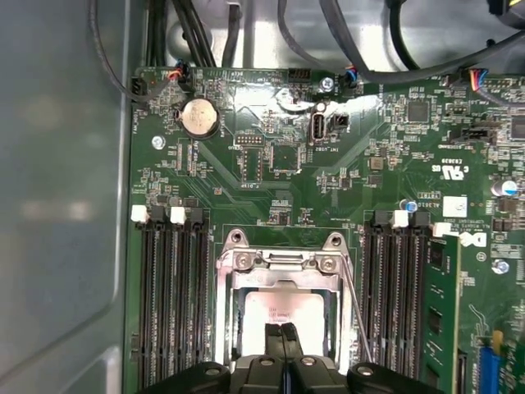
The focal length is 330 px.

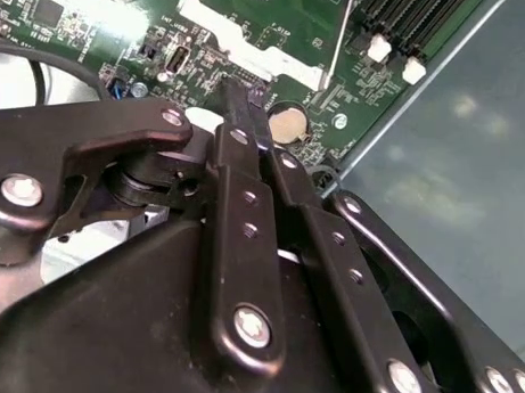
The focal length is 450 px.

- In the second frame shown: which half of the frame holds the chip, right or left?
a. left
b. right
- a
